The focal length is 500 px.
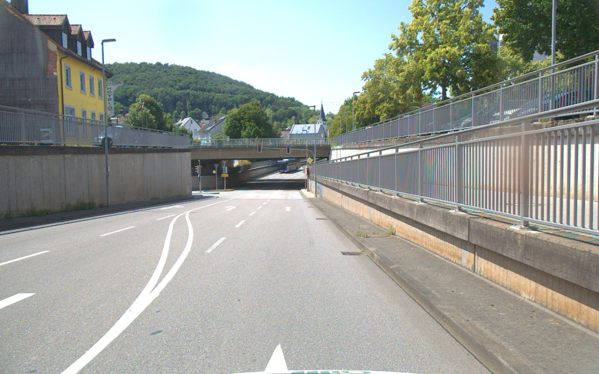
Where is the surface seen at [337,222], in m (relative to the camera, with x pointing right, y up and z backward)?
(1.21, -1.35, -18.29)

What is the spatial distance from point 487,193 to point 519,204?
103cm

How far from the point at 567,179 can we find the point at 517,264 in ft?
4.79

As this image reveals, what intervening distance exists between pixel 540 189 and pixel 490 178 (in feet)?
4.78

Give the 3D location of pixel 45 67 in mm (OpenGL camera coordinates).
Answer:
(-19950, 8579, -38865)

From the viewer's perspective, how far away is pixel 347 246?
12.0 metres

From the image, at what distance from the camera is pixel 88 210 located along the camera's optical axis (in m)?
23.6

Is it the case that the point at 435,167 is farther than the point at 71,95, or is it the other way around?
the point at 71,95

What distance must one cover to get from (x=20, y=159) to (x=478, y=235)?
56.1 feet

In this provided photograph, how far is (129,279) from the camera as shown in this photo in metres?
7.83

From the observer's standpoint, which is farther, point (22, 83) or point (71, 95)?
point (71, 95)

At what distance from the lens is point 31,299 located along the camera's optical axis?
21.4ft

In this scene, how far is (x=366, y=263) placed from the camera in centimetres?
963

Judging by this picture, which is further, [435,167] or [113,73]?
[113,73]

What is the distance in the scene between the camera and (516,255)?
6081 mm

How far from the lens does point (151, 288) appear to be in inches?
284

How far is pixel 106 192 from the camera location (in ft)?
88.6

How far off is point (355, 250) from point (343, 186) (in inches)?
554

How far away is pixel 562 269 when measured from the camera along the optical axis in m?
5.09

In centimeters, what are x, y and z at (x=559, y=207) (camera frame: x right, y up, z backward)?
(274, -25, -543)

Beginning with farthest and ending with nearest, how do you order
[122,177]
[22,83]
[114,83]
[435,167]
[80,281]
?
[114,83]
[22,83]
[122,177]
[435,167]
[80,281]

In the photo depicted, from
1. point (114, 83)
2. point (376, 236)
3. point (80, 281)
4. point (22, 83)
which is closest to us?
point (80, 281)

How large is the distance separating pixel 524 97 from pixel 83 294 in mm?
12008
